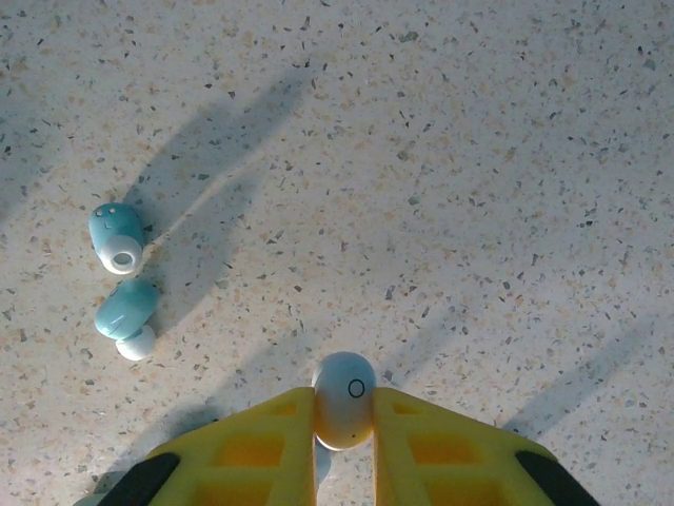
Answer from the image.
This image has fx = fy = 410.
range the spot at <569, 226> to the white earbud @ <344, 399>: 0.128 m
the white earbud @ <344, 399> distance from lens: 0.089 m
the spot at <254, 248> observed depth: 0.151 m
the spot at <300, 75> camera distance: 0.149 m
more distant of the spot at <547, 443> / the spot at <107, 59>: the spot at <547, 443>
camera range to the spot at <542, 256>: 0.165 m
